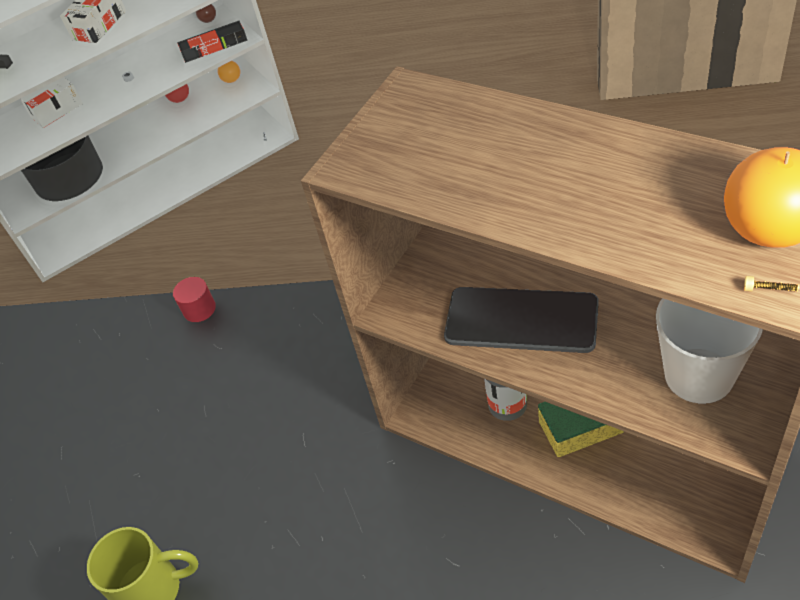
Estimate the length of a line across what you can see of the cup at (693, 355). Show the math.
Actual size ≈ 7.4 cm
Opposite edges: (660, 345), (741, 370)
Size in the image = √((741 - 660)² + (370 - 345)²) = 85 px
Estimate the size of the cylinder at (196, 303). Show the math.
Actual size ≈ 6.5 cm
Opposite edges: (184, 279), (204, 319)
Size in the image = √((204 - 184)² + (319 - 279)²) = 45 px
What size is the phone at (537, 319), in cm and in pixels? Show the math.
Actual size ≈ 15.4 cm
Opposite edges: (448, 314), (596, 323)
Size in the image = √((596 - 448)² + (323 - 314)²) = 148 px
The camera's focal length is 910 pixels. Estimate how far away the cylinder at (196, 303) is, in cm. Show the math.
Depth = focal length · actual size / size in the image = 910 · 6.5 / 45 = 131.4 cm
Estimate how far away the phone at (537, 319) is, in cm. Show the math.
Depth = focal length · actual size / size in the image = 910 · 15.4 / 148 = 94.7 cm
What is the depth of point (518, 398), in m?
1.107
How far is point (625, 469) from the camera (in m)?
1.072
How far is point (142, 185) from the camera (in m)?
2.717
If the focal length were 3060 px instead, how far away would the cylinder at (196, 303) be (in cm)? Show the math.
Depth = focal length · actual size / size in the image = 3060 · 6.5 / 45 = 442.0 cm
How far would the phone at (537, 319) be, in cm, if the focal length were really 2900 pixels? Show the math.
Depth = focal length · actual size / size in the image = 2900 · 15.4 / 148 = 301.8 cm
